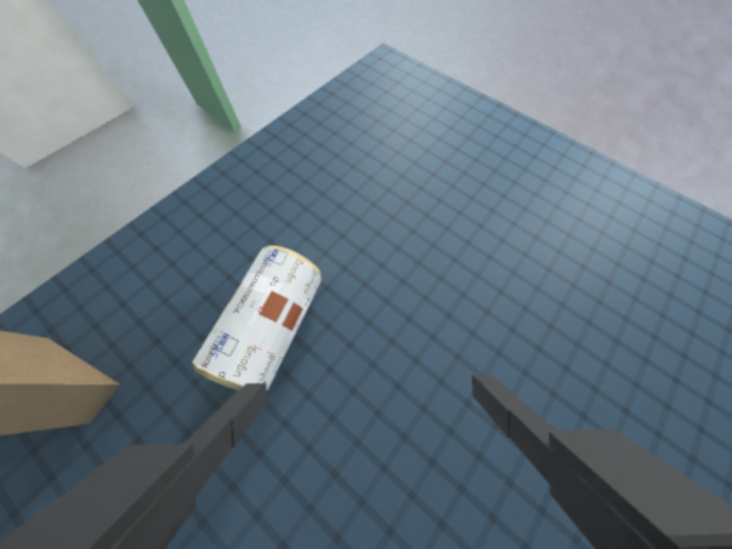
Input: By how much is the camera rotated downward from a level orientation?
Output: 67°.
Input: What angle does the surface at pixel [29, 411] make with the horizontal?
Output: 90°.
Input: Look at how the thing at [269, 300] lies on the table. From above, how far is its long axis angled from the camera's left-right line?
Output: 69°.
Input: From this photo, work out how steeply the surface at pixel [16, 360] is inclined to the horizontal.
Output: 90°.
